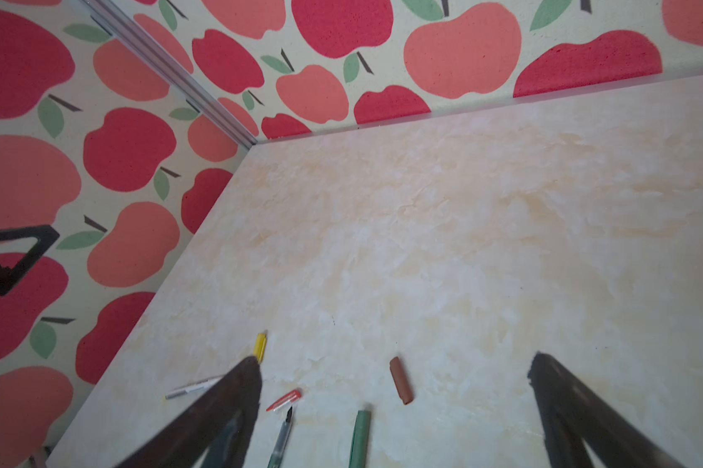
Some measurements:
1. The gripper needs to line up with the green cap at (x=362, y=419); what side-to-side move does that take?
Just about 3.4 centimetres to the left.
2. State the up/down offset of the dark green pen at (x=276, y=454) from the gripper's pointing line in the end effector's frame.
Looks like 28.9 centimetres down.
3. In the eye-in-hand camera, how far vertically is the green cap at (x=362, y=419) from the gripper's approach line?
Move 22.7 centimetres down.
4. For alignment with the red pen at (x=293, y=395), how should the TCP move across and up or down in its own frame?
12.9 centimetres to the left and 26.1 centimetres down to line up with the red pen at (x=293, y=395).
5. Need depth of the yellow cap at (x=262, y=336) from the camera.
42.3 centimetres.
